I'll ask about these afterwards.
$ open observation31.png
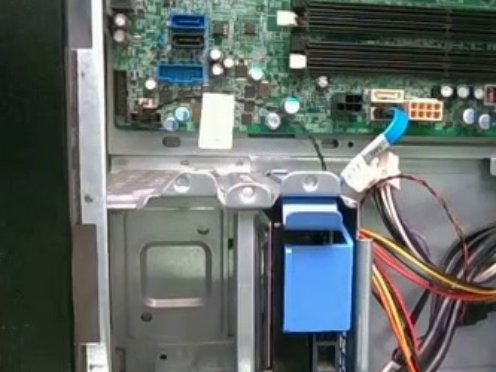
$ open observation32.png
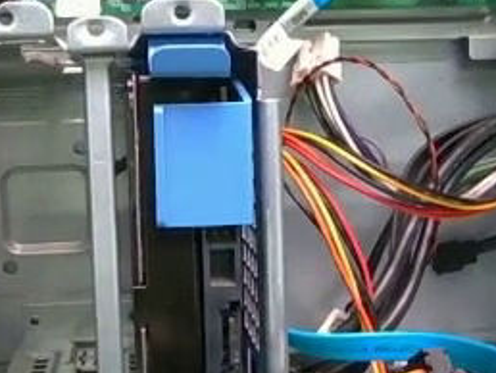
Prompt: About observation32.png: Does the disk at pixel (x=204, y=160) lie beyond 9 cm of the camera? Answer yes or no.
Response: Yes.

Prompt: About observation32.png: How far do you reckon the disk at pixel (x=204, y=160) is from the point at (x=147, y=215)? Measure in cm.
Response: ~1.8 cm.

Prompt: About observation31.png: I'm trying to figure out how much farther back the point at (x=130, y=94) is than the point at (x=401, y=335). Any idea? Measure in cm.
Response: ~4.2 cm.

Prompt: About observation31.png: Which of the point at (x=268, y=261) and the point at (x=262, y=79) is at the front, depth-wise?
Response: The point at (x=268, y=261).

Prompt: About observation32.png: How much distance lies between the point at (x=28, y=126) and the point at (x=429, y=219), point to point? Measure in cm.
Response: ~16.1 cm.

